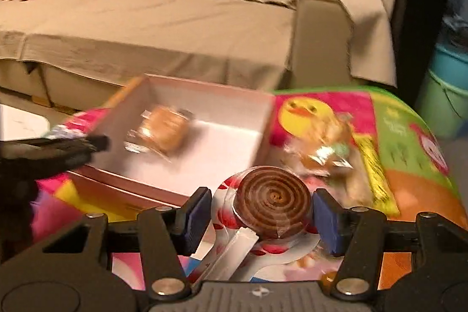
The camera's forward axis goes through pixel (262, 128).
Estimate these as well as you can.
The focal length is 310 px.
(1) Report the vector from the camera to the yellow bar as three numbers in centimeters, with axes x right, y up, z backward.
Solution: 14.6, -7.3, -37.7
(2) how far is the bun from the camera along each axis (x right, y up, z backward)? give three numbers in centimeters.
Solution: -12.5, -1.1, -39.8
